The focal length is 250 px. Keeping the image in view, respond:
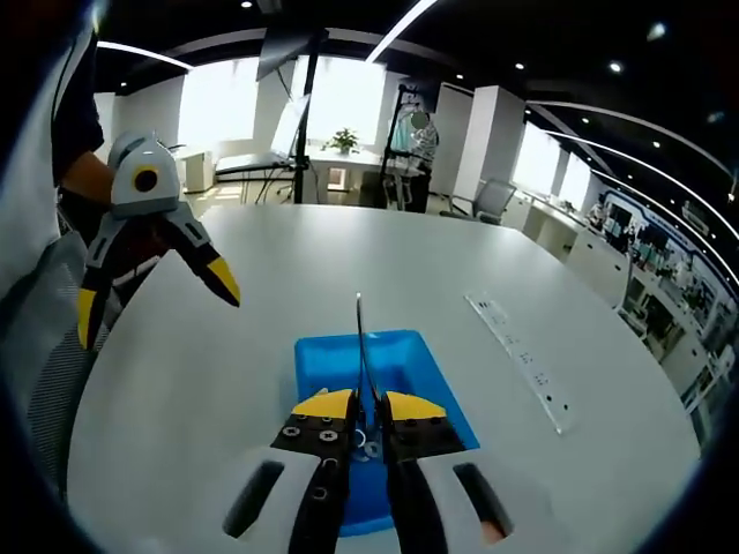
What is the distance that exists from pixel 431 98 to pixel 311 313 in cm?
177.1

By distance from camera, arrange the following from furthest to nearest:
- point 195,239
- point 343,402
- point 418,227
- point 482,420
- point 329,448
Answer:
point 418,227 > point 482,420 > point 195,239 > point 343,402 > point 329,448

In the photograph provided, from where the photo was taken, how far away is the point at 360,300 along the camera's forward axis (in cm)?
35.3

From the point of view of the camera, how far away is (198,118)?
9.019 ft

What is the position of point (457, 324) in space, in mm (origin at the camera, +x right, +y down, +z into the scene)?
(127, 62, 338)

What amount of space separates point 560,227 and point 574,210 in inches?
85.31

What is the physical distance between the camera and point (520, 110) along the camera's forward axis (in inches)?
111.04

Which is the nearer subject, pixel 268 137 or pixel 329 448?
pixel 329 448

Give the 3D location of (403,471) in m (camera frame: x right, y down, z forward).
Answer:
(0.009, 0.053, 0.053)

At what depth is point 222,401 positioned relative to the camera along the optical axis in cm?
18.2

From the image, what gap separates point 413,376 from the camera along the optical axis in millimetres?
231

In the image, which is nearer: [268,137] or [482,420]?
[482,420]

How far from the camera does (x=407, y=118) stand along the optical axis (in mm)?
1528

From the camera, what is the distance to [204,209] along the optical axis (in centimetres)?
253.7

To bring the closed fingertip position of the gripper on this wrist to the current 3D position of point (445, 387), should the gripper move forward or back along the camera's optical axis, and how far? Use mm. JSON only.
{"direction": "forward", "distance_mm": 62}

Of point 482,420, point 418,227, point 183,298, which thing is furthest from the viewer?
point 418,227

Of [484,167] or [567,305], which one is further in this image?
[484,167]

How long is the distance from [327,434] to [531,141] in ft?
18.23

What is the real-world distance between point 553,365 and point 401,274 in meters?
0.31

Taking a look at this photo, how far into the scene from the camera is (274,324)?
28.3 cm

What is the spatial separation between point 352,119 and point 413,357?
4247mm

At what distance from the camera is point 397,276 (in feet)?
1.39

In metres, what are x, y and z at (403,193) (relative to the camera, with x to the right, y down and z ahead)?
(0.321, -0.880, 2.284)

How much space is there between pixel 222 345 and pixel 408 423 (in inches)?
9.62

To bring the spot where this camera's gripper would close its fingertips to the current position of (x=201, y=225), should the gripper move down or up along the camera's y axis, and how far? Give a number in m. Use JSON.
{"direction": "up", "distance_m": 0.120}

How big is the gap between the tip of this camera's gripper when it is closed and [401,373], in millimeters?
131

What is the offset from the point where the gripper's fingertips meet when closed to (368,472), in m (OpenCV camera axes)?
(-0.006, 0.094, 0.030)
